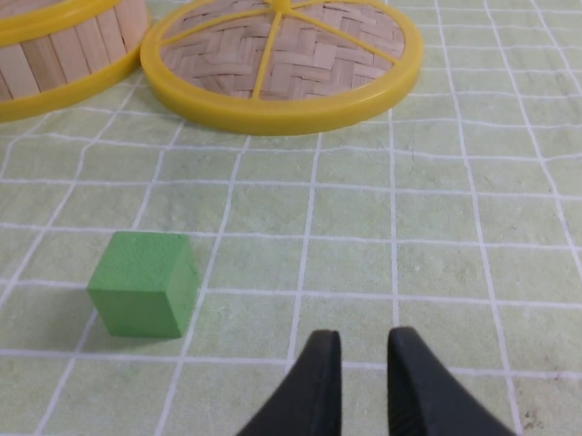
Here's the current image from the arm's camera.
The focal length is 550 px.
Query: Quick one: depth of the green cube at (143,283)? Answer in m. Reply in plain English.
Result: Somewhere near 0.239 m.
Query: Checking: how far is the spot at (71,306) from my camera right now? Answer in m. Reply in plain English.
Result: 0.278 m, roughly.
Query: How much farther away does the spot at (416,88) sit than the spot at (182,194)? Answer in m. Reply in plain English.
Result: 0.074 m.
Query: The spot at (67,151) — depth? Answer in m. Reply in plain English.
Result: Estimated at 0.370 m.
Query: Find the depth of the spot at (147,132). Answer in m. Reply in plain English.
Result: Estimated at 0.383 m.
